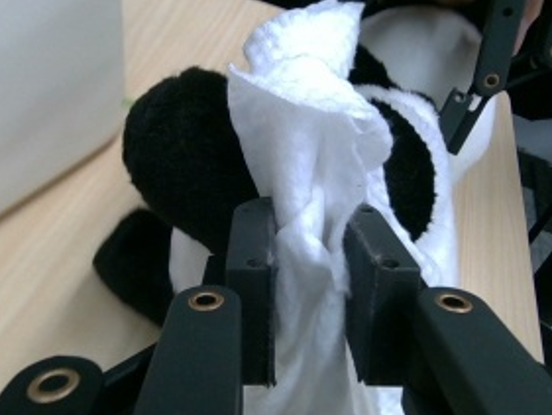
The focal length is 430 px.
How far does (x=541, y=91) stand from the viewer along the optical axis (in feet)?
3.765

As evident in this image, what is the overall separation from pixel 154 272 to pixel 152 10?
29.7cm

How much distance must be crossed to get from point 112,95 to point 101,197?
64 mm

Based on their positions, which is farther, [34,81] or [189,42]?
[189,42]

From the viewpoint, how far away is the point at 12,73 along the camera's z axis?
7.38 inches

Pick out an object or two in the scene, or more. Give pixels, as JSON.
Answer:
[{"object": "wipe", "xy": [311, 166]}]

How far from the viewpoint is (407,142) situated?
0.144 meters

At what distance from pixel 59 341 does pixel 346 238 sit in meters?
0.182

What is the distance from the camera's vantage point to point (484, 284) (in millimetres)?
285

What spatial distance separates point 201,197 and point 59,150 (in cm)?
16.9

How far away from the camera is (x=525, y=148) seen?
4.885 ft

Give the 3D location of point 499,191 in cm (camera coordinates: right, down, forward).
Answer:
(17.8, -1.3, 34.4)

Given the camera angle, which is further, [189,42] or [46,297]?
[189,42]

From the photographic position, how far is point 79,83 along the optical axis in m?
0.229

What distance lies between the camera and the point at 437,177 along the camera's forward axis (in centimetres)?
14.5

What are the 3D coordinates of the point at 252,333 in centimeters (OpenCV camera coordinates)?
(-0.4, 2.2, 7.6)

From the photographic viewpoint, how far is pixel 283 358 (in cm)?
8.5

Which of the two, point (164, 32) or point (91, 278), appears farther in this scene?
point (164, 32)
